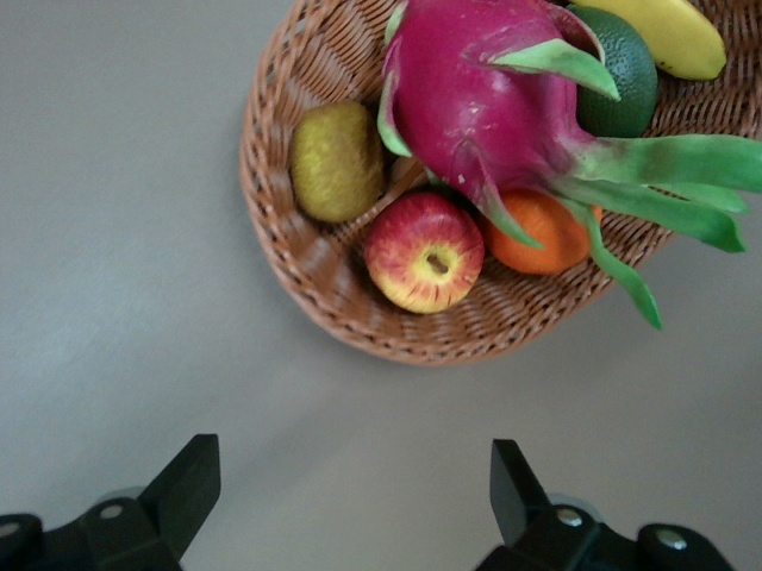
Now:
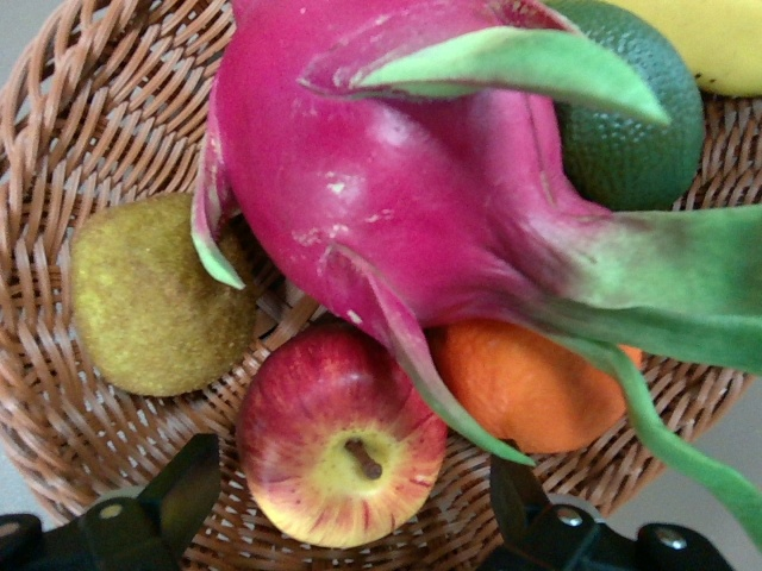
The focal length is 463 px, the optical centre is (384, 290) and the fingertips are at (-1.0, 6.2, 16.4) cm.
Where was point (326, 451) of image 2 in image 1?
[420, 255]
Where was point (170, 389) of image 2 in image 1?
[342, 216]
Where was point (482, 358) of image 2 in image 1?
[518, 212]
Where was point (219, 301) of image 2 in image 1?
[373, 168]
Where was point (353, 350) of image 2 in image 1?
[441, 202]
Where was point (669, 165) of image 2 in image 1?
[632, 118]
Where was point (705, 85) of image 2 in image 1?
[666, 69]
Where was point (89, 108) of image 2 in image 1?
[313, 46]
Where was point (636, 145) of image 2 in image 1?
[616, 104]
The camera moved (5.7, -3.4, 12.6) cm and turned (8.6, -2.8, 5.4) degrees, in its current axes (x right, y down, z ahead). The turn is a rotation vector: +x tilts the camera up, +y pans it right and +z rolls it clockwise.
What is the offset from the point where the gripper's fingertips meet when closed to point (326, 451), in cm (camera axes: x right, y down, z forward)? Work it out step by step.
Match in image 1: (420, 255)
Lens distortion: small
Corrected for the turn = (420, 255) rotated by (-8.6, 2.8, -5.4) degrees = (443, 320)
Shift in y = 320 − 451 = -131 px
Pixels from centre = 320 − 290 = 30 px
Depth = (focal length × move down − pixels from centre × move ahead) / shift = (463 × (-3.4) − 30 × 12.6) / (-131) = (-1574.2 − 378) / (-131) = -1952.2 / (-131) = 14.9 cm
Right of the camera = (x − centre x) × depth / focal length = (326 − 384) × 14.9 / 463 = -1.9 cm
Down from the camera = (y − centre y) × depth / focal length = (451 − 290) × 14.9 / 463 = 5.2 cm
From the fingertips = (right, down, depth) − fingertips = (-1.9, 5.2, 14.9) − (-1.0, 6.2, 16.4) = (-0.9, -1.0, -1.5) cm
Would the fingertips close on that exact spot? maybe
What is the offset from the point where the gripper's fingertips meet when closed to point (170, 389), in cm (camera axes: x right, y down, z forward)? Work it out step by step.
Match in image 1: (342, 216)
Lens distortion: small
Corrected for the turn = (342, 216) rotated by (-8.6, 2.8, -5.4) degrees = (362, 289)
Shift in x = 362 − 170 = 192 px
Pixels from centre = 362 − 384 = -22 px
Depth = (focal length × move right − pixels from centre × move ahead) / shift = (463 × 5.7 − (-22) × 12.6) / 192 = (2639.1 − (-277.2)) / 192 = 2916.3 / 192 = 15.2 cm
Right of the camera = (x − centre x) × depth / focal length = (170 − 384) × 15.2 / 463 = -7.0 cm
Down from the camera = (y − centre y) × depth / focal length = (389 − 290) × 15.2 / 463 = 3.3 cm
From the fingertips = (right, down, depth) − fingertips = (-7.0, 3.3, 15.2) − (-1.0, 6.2, 16.4) = (-6.0, -2.9, -1.2) cm
Would the fingertips close on that exact spot? no
